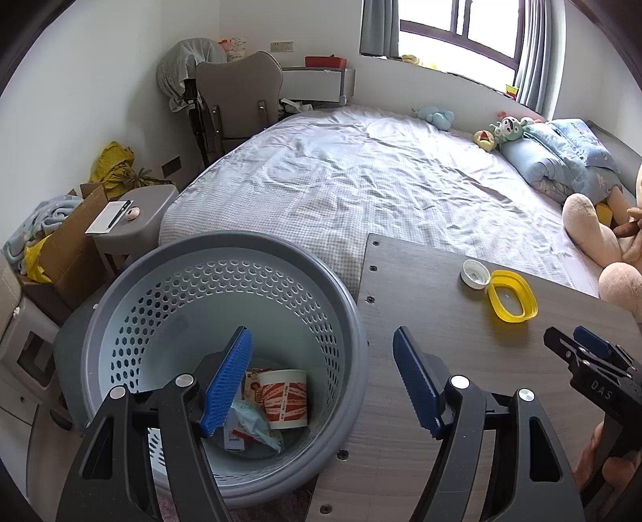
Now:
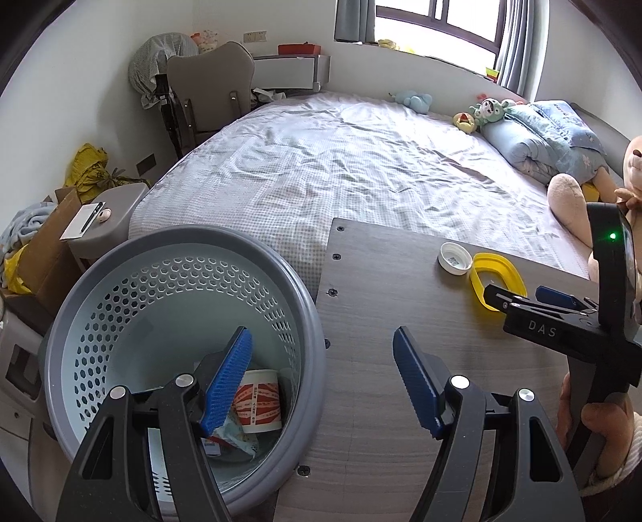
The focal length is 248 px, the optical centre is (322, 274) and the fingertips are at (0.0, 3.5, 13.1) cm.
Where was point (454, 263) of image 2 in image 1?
[474, 279]
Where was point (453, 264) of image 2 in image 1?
[473, 279]
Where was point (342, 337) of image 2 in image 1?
[378, 338]
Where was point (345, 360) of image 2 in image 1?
[381, 359]
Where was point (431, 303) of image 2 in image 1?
[454, 312]
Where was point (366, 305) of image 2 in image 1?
[398, 312]
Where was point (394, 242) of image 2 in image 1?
[422, 258]
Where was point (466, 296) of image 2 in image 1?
[484, 308]
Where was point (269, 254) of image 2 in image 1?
[314, 261]
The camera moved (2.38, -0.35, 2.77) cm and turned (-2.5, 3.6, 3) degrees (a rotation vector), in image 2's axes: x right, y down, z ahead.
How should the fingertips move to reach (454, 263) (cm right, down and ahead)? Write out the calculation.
Same point in image 1: (474, 279)
Lens distortion: too large to triangulate
Depth ≈ 24.3 cm
Right of the camera ≈ 14.5 cm
Down from the camera ≈ -1.1 cm
From the fingertips = (right, down, depth) - fingertips = (14.5, -1.1, 24.3) - (0.0, 3.5, 13.1) = (14.5, -4.6, 11.2) cm
Between the fingers? no
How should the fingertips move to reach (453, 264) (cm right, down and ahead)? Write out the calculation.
Same point in image 1: (473, 279)
Lens distortion: too large to triangulate
Depth ≈ 24.3 cm
Right of the camera ≈ 14.4 cm
Down from the camera ≈ -1.1 cm
From the fingertips = (right, down, depth) - fingertips = (14.4, -1.1, 24.3) - (0.0, 3.5, 13.1) = (14.4, -4.6, 11.2) cm
Between the fingers? no
